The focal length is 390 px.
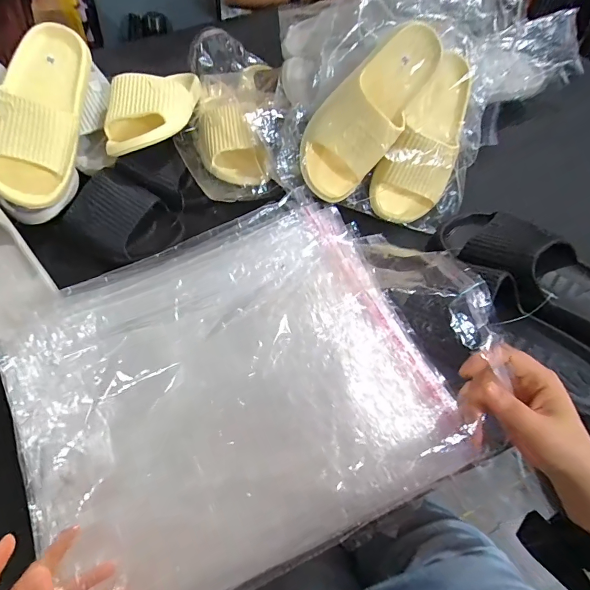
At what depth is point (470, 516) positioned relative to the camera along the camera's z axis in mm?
1039

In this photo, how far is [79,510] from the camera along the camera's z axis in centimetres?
32.0

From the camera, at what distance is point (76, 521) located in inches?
12.36

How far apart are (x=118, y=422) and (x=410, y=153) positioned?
1.483 ft

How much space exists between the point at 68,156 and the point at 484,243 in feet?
1.81

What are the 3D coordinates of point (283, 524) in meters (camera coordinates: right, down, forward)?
(-0.010, 0.193, 0.327)

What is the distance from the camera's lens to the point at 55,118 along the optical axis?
49.8 centimetres

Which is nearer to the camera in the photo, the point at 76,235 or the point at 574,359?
the point at 574,359

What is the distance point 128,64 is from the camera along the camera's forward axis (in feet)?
4.25

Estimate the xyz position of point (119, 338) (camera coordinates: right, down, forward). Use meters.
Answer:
(-0.186, 0.046, 0.412)

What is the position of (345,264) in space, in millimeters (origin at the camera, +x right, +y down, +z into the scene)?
(59, -36, 462)

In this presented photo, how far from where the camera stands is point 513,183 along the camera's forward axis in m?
1.13

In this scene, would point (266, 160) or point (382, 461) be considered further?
point (266, 160)

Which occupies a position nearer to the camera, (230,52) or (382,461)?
(382,461)

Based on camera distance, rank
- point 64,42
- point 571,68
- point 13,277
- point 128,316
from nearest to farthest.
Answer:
1. point 128,316
2. point 13,277
3. point 64,42
4. point 571,68

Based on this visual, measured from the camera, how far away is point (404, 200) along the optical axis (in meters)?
0.54

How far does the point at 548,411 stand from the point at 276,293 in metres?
0.28

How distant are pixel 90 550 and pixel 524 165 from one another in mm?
1173

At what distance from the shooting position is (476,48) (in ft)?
1.84

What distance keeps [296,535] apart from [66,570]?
175 mm

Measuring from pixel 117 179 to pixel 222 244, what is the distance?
0.663 ft

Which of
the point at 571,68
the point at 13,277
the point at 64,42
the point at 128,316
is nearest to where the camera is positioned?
the point at 128,316

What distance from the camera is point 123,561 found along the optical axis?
0.31 m
